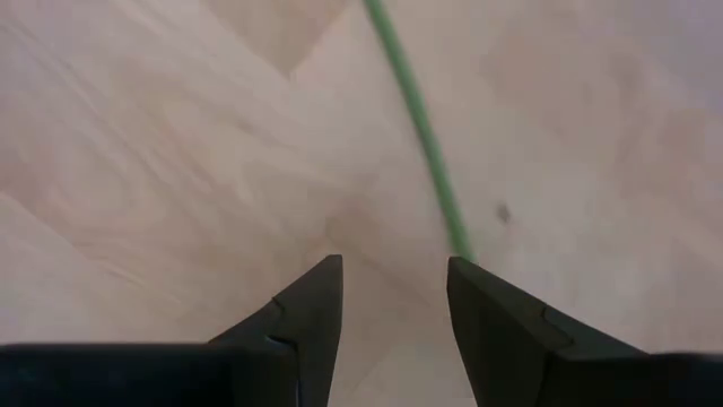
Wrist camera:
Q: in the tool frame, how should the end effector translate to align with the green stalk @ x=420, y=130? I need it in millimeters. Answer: Right by 11mm, up by 34mm
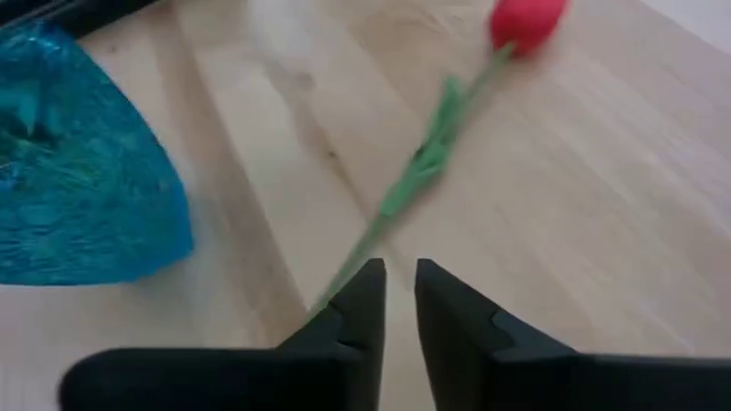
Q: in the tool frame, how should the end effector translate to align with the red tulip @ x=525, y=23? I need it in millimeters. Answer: Right by 68mm, up by 78mm
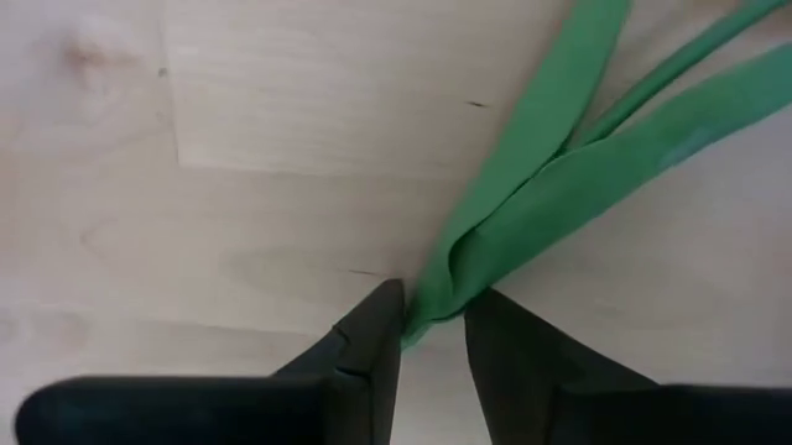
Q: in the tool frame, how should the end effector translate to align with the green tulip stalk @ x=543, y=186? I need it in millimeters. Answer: Right by 25mm, up by 31mm
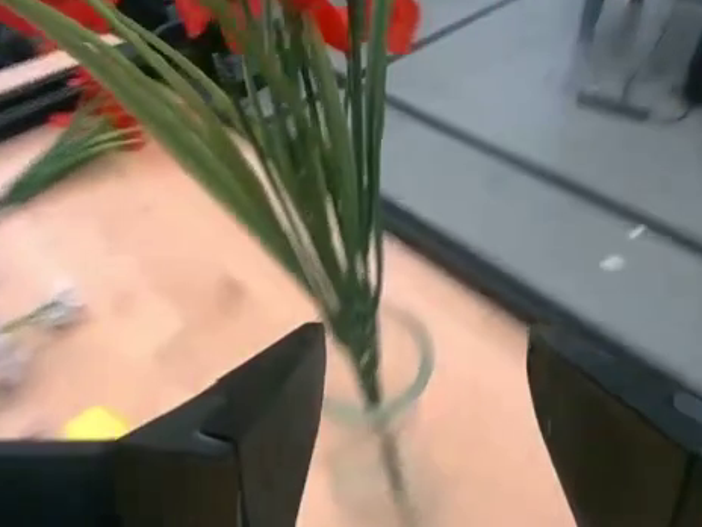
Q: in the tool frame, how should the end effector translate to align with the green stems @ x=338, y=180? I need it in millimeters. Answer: Left by 22mm, up by 29mm
